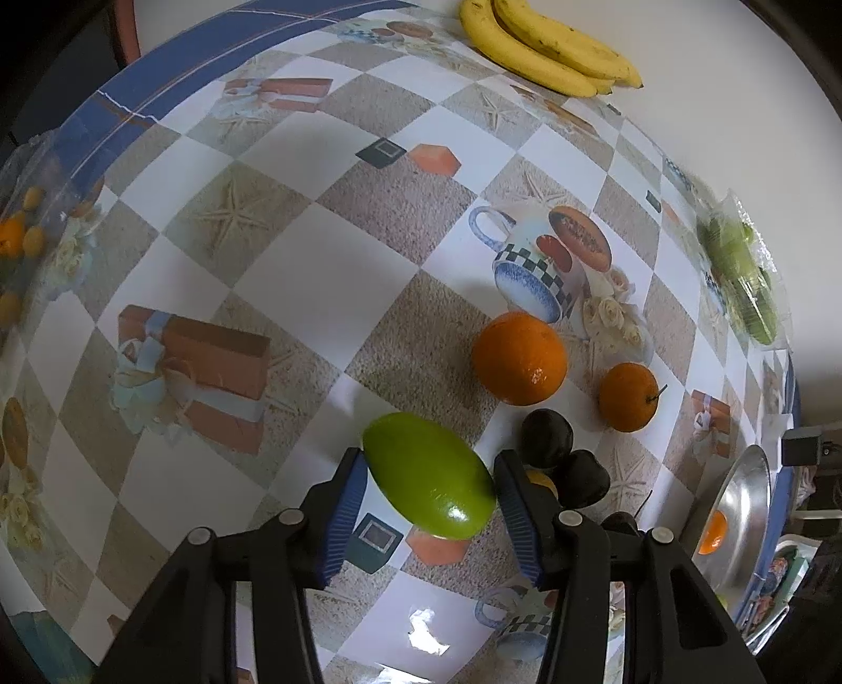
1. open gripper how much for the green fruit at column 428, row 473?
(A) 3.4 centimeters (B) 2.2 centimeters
A
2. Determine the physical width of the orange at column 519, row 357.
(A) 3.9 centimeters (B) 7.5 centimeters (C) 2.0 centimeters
A
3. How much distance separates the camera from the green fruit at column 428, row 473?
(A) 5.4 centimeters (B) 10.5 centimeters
B
